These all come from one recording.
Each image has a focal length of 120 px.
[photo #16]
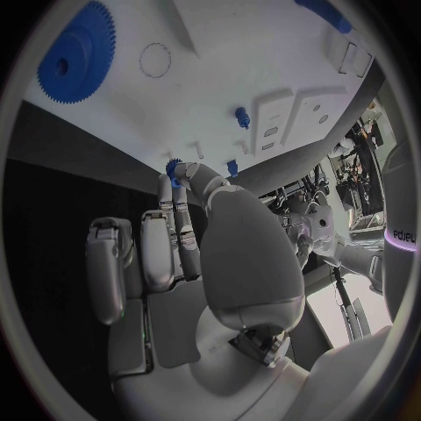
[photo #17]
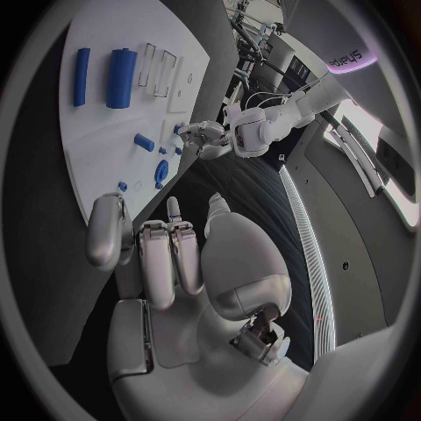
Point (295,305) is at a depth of 30.3 in.
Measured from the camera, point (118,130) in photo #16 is 3.4 in away.
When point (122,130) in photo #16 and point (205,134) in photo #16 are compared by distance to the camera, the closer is point (122,130) in photo #16.
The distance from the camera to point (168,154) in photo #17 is 13.7 in.
